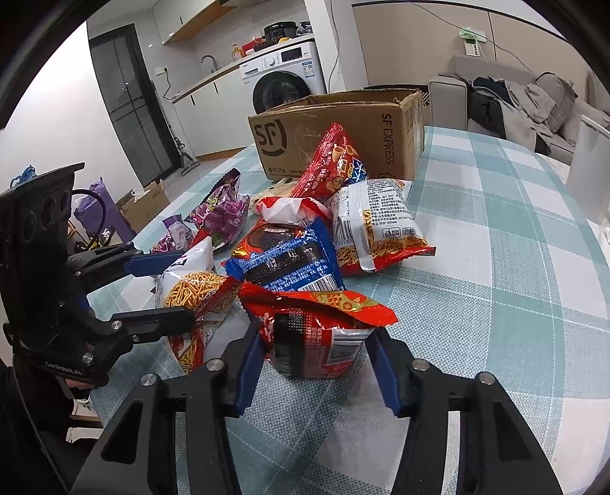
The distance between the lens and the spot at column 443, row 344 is 12 centimeters.
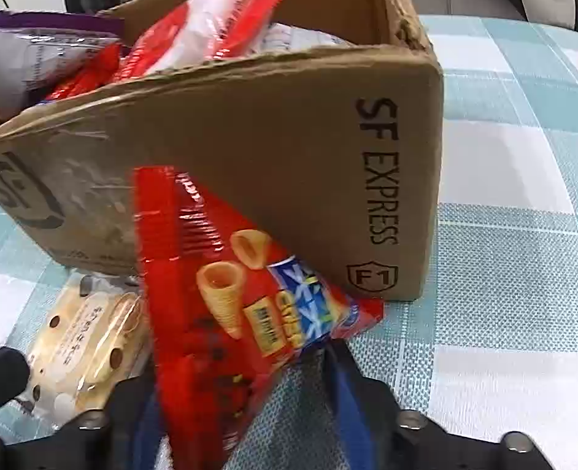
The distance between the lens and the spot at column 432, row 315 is 14 centimeters.
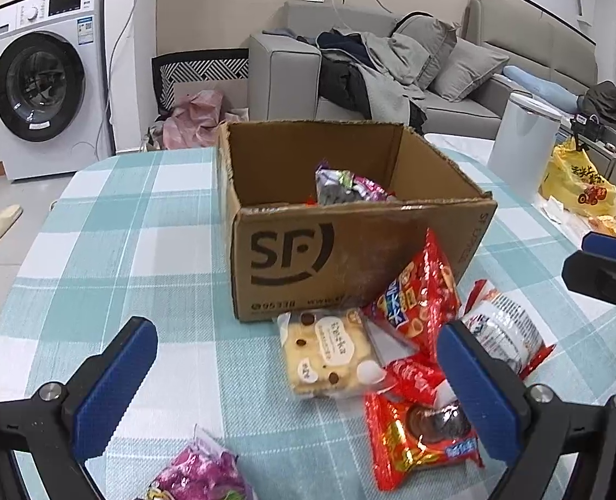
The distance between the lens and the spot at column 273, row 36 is 143 centimeters.
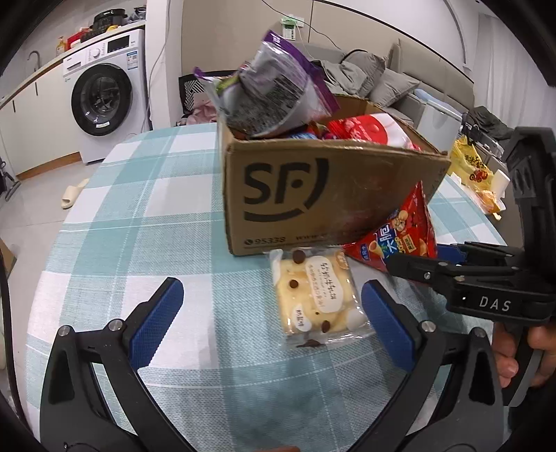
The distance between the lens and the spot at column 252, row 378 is 11 centimeters.
